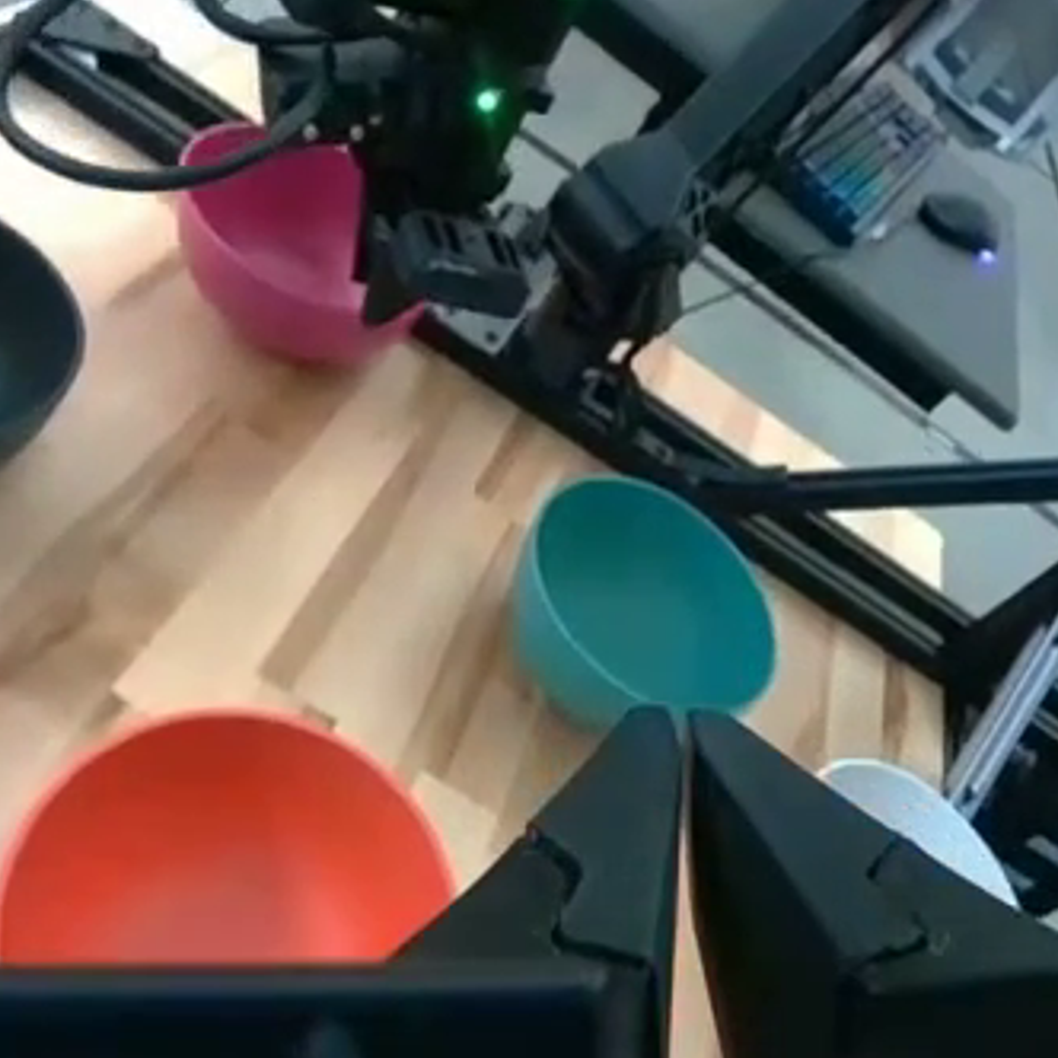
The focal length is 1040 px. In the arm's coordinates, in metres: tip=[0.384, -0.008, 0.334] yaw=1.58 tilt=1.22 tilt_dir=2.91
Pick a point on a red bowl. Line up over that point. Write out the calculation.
Red bowl: at (227, 846)
Going straight down, the gripper lands: below the picture
Error right in the picture ≈ 0.011 m
Error up in the picture ≈ 0.144 m
Picture right, in the arm's axes = (cos(yaw), sin(yaw)) = (cos(1.58), sin(1.58)) = (-0.009, 1.000)
Picture up, in the arm's axes = (-sin(yaw), cos(yaw)) = (-1.000, -0.009)
Move = error right * picture right + error up * picture up = 0.011 * (-0.009, 1.000) + 0.144 * (-1.000, -0.009) = (-0.144, 0.010) m
Goal = tip + move = (0.384, -0.008) + (-0.144, 0.010) = (0.240, 0.002) m
Distance to move = sqrt((-0.144)^2 + 0.010^2) = 0.144 m
Lined up before the move (within 0.02 m)? 0.144 >= 0.02, so no
